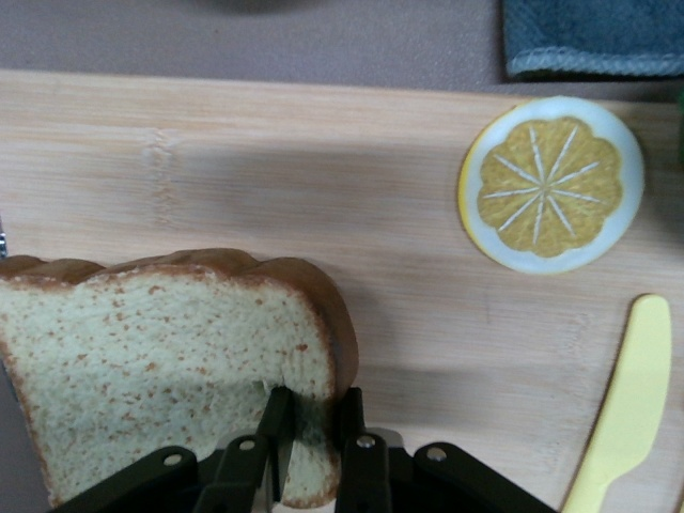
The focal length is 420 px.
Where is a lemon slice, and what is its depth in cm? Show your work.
Position in the image: (552, 179)
Edge pixels: (459, 184), (642, 184)
Size in the image = 642 - 459 = 183 px
Real size ≈ 5.9 cm
Depth = focal length * real size / size in the image = 420 * 5.9 / 183 = 13.5 cm
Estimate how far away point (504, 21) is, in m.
0.130
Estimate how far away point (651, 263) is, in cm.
14.3
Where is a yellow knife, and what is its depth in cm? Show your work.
Position in the image: (627, 422)
Edge pixels: (604, 402), (659, 421)
Size in the image = sqrt((659 - 604)^2 + (421 - 402)^2) = 58 px
Real size ≈ 2.3 cm
Depth = focal length * real size / size in the image = 420 * 2.3 / 58 = 16.7 cm
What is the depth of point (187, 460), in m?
0.109
